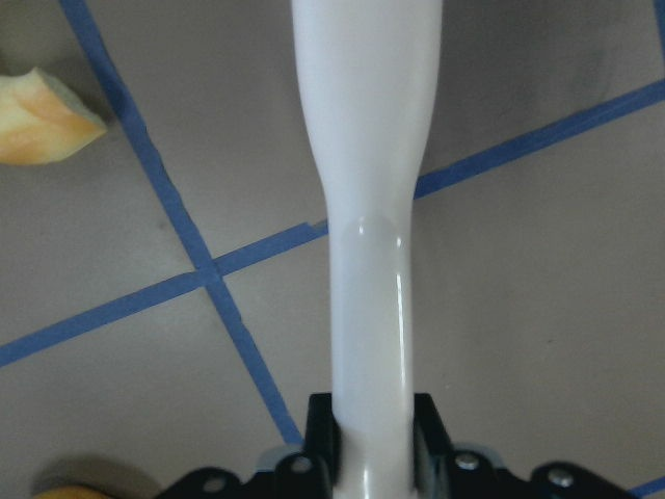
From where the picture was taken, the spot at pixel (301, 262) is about 9.4 inches away.
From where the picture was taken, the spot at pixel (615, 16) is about 8.5 inches away.
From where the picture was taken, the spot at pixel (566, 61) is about 8.6 inches away.
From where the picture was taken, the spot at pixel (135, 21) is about 7.9 inches away.
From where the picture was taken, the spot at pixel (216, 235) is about 9.1 inches away.
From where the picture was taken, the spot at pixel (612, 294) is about 10.2 inches away.
